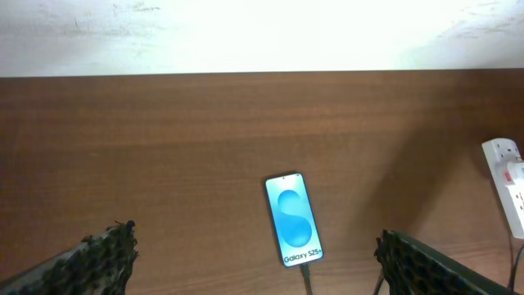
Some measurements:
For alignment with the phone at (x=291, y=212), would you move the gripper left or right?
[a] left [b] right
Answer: [b]
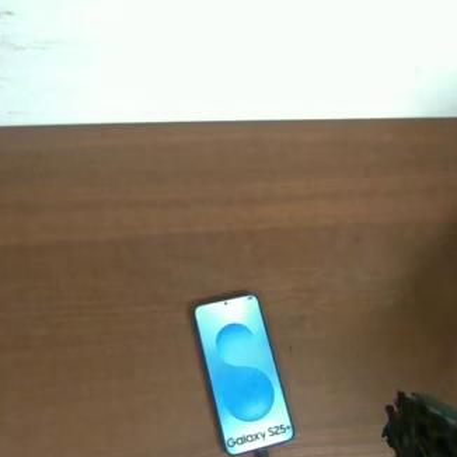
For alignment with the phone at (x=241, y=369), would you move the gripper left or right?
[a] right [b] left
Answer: [a]
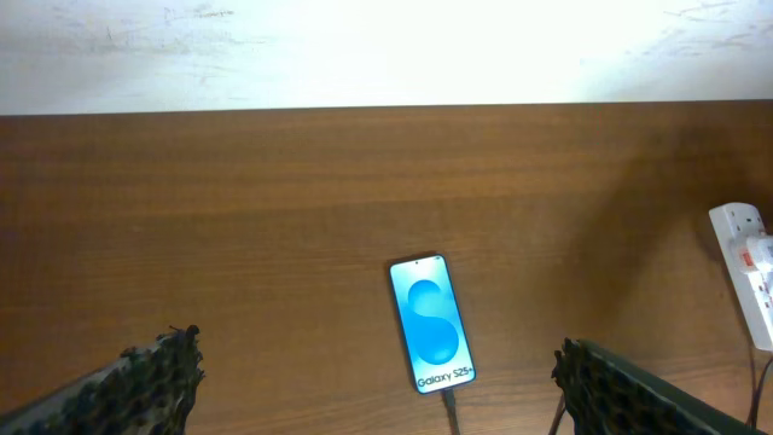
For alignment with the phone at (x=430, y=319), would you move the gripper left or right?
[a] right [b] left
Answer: [a]
